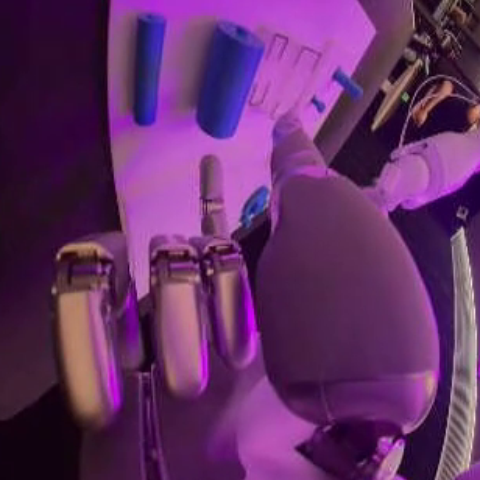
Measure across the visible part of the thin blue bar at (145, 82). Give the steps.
Actual size ~ 4.8 cm
Opposite edges: (141, 125), (152, 15)
Apparent size = sqrt((152 - 141)**2 + (125 - 15)**2) = 111 px
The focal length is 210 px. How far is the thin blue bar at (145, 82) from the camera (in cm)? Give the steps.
Depth = focal length * actual size / apparent size = 210 * 4.8 / 111 = 9.1 cm
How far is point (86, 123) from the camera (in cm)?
9.1
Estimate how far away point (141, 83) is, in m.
0.09
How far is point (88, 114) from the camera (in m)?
0.09
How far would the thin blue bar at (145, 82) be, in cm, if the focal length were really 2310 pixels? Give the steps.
Depth = focal length * actual size / apparent size = 2310 * 4.8 / 111 = 99.9 cm
